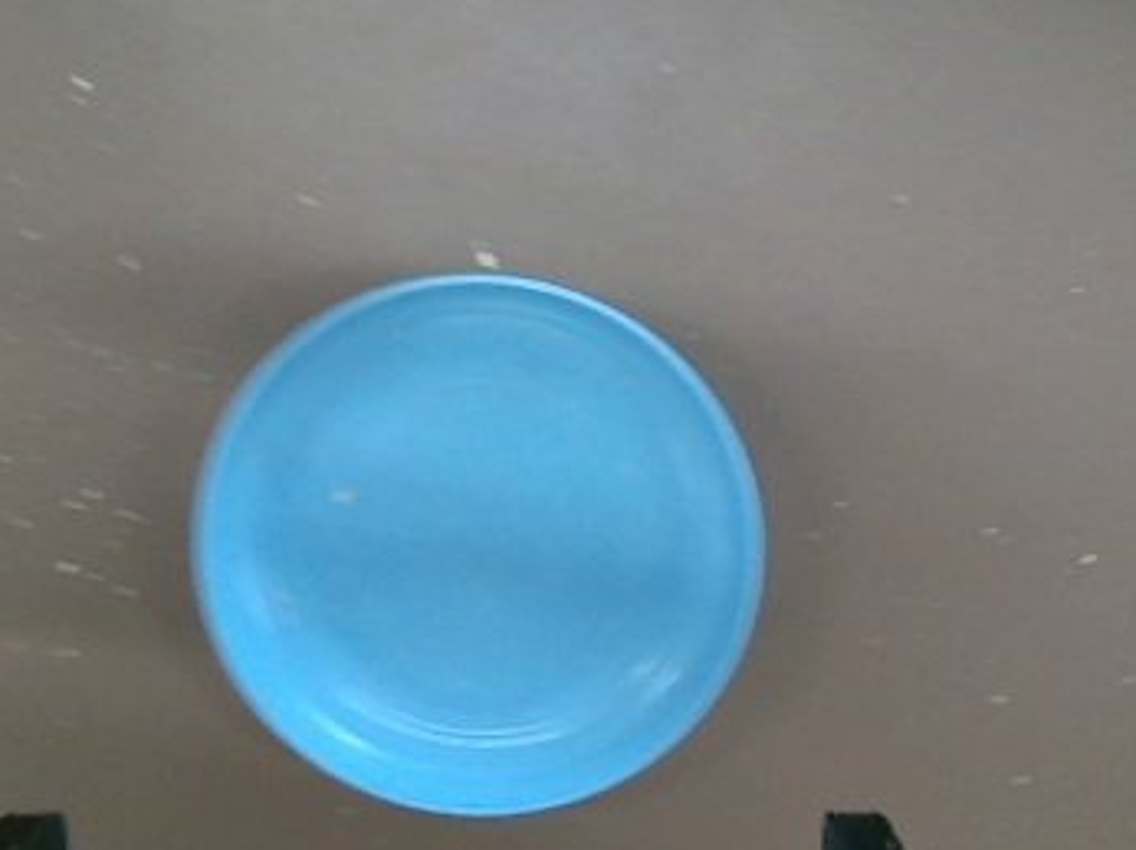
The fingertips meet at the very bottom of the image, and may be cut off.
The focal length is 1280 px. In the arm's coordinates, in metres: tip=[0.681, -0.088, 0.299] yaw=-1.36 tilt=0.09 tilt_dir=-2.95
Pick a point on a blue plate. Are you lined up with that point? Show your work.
Blue plate: at (477, 539)
Where the gripper would land: (503, 382)
Error right in the picture: about -0.010 m
Error up in the picture: about -0.058 m
Picture right, in the arm's axes = (cos(yaw), sin(yaw)) = (cos(-1.36), sin(-1.36)) = (0.209, -0.978)
Picture up, in the arm's axes = (-sin(yaw), cos(yaw)) = (0.978, 0.209)
Move = error right * picture right + error up * picture up = -0.010 * (0.209, -0.978) + (-0.058) * (0.978, 0.209) = (-0.059, -0.002) m
New position = tip + move = (0.681, -0.088) + (-0.059, -0.002) = (0.622, -0.090) m
Distance to move = sqrt((-0.059)^2 + (-0.002)^2) = 0.059 m
Lined up (within 0.02 m)? 0.059 >= 0.02, so no
